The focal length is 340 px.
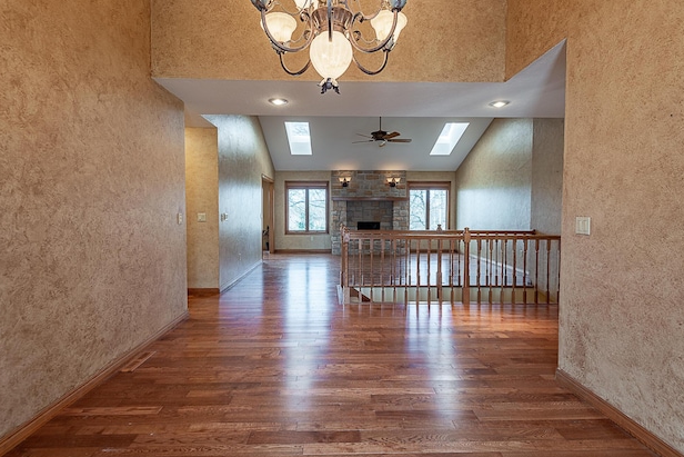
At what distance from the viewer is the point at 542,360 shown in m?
2.67

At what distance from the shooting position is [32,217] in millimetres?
1805

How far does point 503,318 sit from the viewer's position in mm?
3739

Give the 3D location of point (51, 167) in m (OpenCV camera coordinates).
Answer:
(-1.66, -0.35, 1.93)

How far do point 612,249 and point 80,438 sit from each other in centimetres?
308

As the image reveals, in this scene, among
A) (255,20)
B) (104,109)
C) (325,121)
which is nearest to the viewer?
(104,109)

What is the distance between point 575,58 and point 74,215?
11.0ft

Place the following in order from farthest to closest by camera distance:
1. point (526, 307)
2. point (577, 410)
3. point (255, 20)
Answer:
point (526, 307) > point (255, 20) > point (577, 410)

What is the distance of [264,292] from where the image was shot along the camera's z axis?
5.01 meters

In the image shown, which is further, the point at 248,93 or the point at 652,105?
the point at 248,93

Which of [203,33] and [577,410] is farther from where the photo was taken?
[203,33]

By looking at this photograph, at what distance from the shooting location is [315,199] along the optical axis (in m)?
10.1

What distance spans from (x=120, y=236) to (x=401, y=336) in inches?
99.6

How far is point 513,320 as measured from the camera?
3660 millimetres

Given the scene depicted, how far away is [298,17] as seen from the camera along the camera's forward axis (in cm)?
302

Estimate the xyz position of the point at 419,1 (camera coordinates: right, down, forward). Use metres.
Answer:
(0.67, -1.97, 2.94)

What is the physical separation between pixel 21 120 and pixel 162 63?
149cm

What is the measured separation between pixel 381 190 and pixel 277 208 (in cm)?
310

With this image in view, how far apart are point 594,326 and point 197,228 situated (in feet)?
15.5

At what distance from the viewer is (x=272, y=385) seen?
229 centimetres

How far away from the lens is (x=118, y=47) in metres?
2.52

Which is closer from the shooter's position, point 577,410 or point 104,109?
point 577,410

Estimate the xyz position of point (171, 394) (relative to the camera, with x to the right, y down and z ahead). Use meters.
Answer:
(-1.12, 1.08, 2.20)
